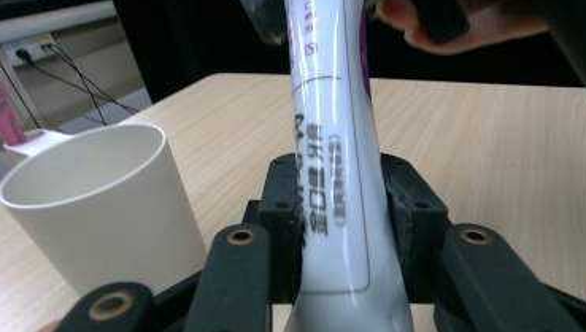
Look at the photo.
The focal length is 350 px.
> camera to point 264,153 longer than camera to the cup @ 92,197? Yes or no?
Yes
> camera to the tube @ 331,164 longer than camera to point 407,132? Yes or no?
No
> camera to point 11,56 longer than camera to point 537,181? Yes or no?
Yes
> camera to point 213,178 longer than camera to point 254,51? Yes or no?
No
